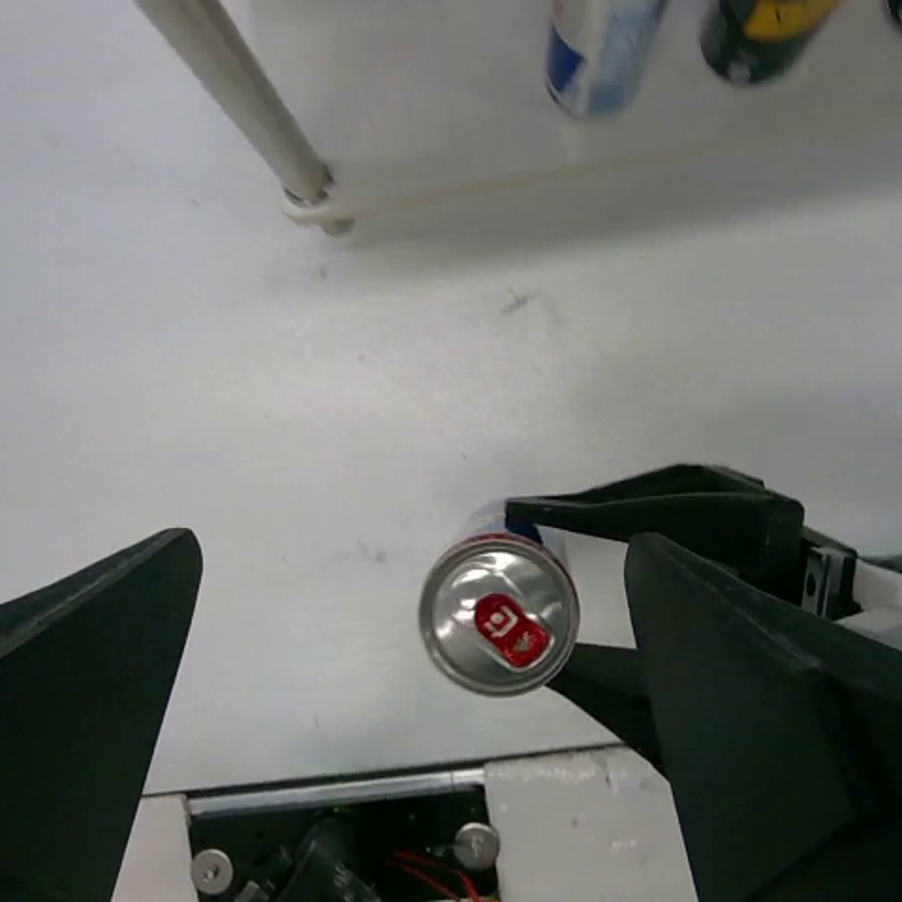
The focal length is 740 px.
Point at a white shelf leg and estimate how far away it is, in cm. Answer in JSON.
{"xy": [198, 29], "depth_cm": 25.5}
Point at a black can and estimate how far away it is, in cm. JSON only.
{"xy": [754, 38], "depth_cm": 35.2}
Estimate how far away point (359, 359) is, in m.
0.484
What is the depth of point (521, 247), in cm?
47.6
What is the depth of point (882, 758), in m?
0.064
